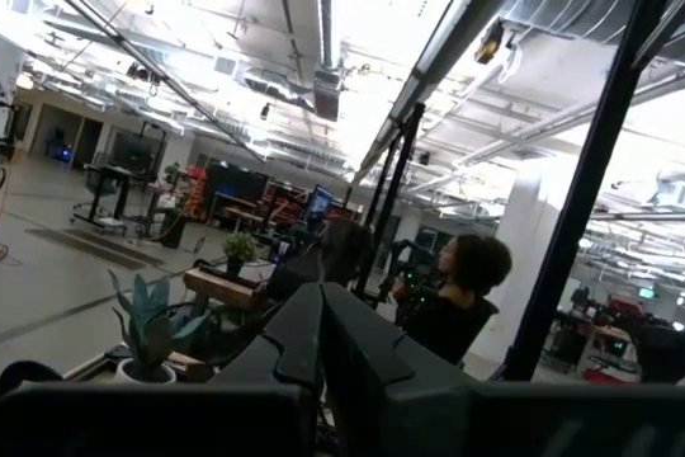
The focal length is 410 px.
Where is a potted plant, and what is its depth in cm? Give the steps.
Position in the image: (152, 334)
Edges: (121, 327), (198, 327)
Span in the image = 198 − 121 = 77 px
Real span ≈ 12.6 cm
Depth = focal length × real span ÷ span in the image = 410 × 12.6 ÷ 77 = 67.1 cm
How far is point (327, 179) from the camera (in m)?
5.605
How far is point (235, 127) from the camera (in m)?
5.659
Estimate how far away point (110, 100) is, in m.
5.605
